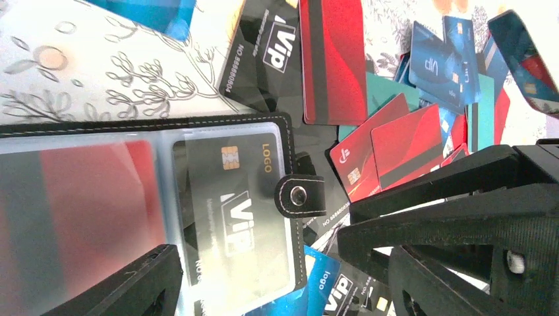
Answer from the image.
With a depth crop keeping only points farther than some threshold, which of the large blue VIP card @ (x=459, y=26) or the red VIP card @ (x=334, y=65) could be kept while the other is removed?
the large blue VIP card
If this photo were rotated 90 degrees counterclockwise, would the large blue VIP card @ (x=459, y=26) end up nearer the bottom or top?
top
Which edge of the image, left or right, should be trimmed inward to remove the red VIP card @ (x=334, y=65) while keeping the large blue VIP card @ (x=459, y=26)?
left
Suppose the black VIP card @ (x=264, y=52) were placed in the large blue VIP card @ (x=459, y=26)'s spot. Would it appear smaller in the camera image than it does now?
yes
